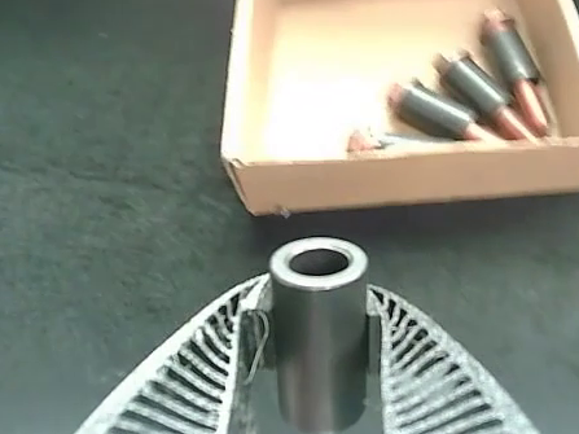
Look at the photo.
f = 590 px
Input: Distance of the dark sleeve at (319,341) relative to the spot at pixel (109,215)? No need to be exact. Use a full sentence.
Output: The spot at pixel (109,215) and the dark sleeve at (319,341) sit about 22 cm from each other.
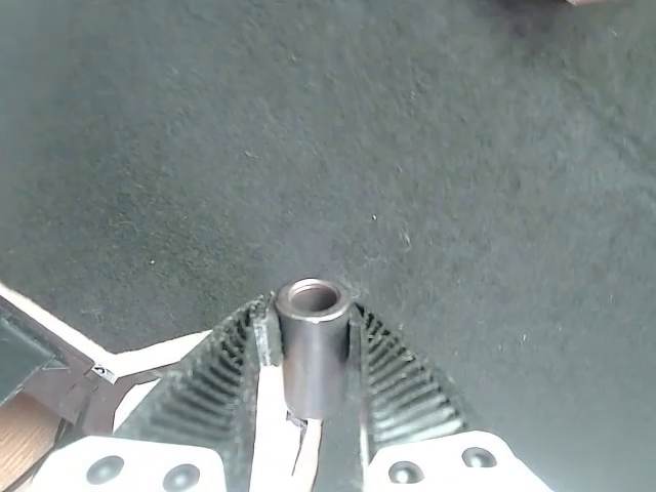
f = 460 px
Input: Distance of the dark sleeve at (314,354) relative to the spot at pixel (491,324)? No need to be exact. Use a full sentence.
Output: The spot at pixel (491,324) and the dark sleeve at (314,354) sit about 18 cm from each other.
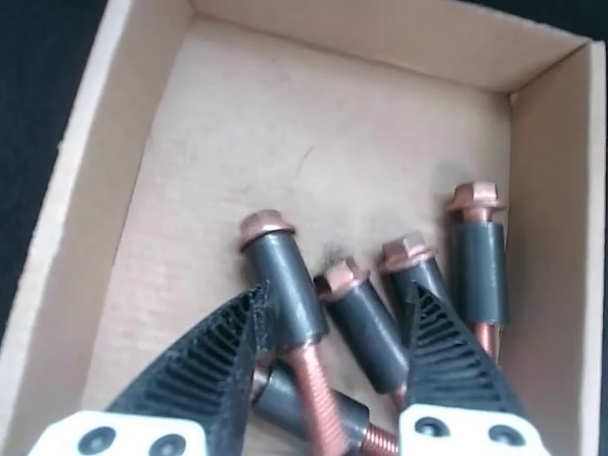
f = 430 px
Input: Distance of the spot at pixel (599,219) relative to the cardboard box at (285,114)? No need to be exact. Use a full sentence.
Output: The cardboard box at (285,114) and the spot at pixel (599,219) sit about 12 cm from each other.
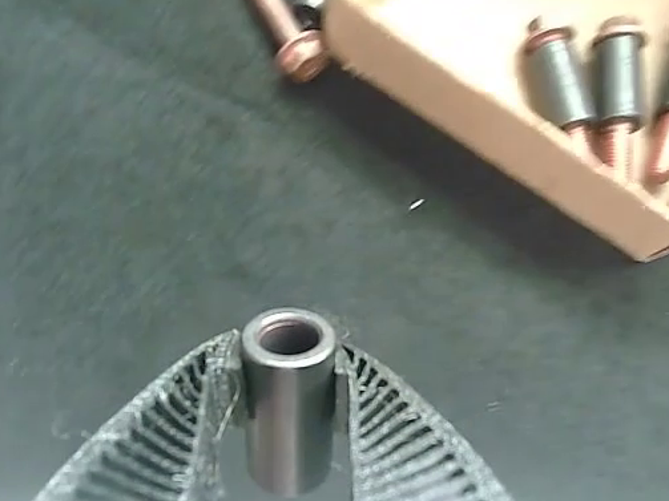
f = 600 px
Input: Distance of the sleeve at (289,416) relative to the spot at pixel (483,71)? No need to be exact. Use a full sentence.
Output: The spot at pixel (483,71) and the sleeve at (289,416) sit about 19 cm from each other.
